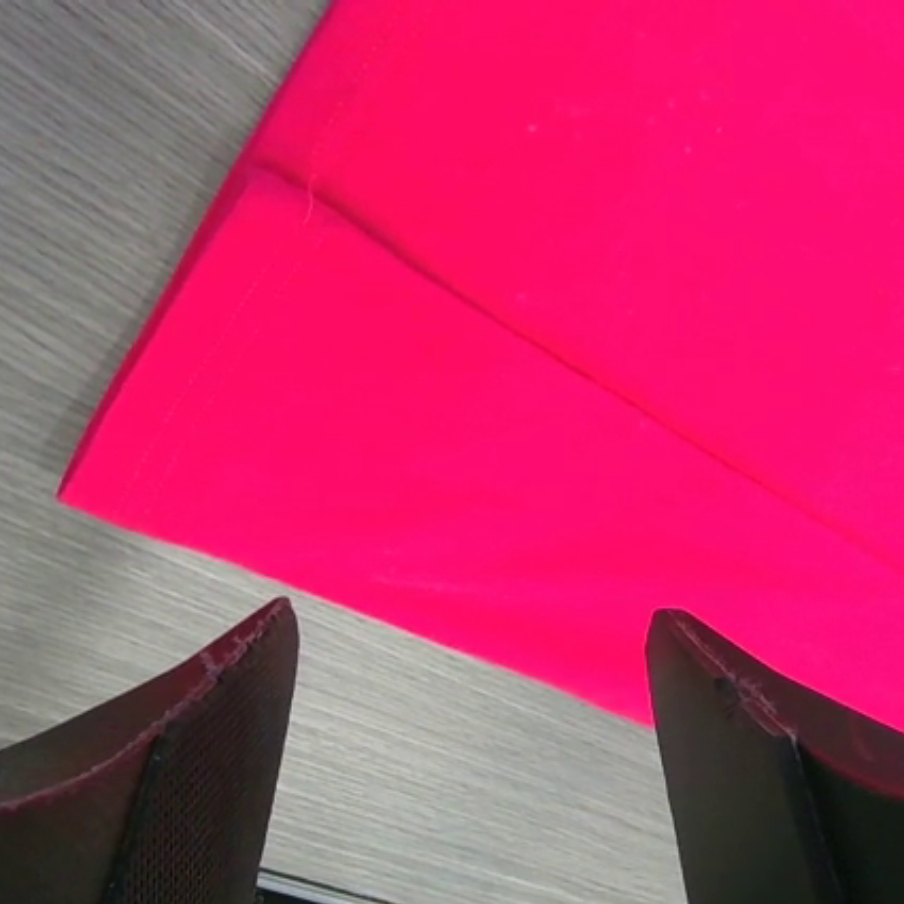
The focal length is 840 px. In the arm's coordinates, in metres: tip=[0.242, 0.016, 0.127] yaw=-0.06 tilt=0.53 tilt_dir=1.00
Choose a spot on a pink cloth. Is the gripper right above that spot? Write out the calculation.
Pink cloth: pixel (577, 317)
Where the gripper would land: (376, 428)
Gap right in the picture ≈ 0.062 m
Gap up in the picture ≈ 0.030 m
Picture right, in the arm's axes = (cos(yaw), sin(yaw)) = (cos(-0.06), sin(-0.06)) = (0.998, -0.060)
Picture up, in the arm's axes = (-sin(yaw), cos(yaw)) = (0.060, 0.998)
Move = gap right * picture right + gap up * picture up = 0.062 * (0.998, -0.060) + 0.030 * (0.060, 0.998) = (0.064, 0.026) m
New position = tip + move = (0.242, 0.016) + (0.064, 0.026) = (0.306, 0.042) m
Length of the move = sqrt(0.064^2 + 0.026^2) = 0.069 m
Lined up (within 0.02 m)? 0.069 >= 0.02, so no
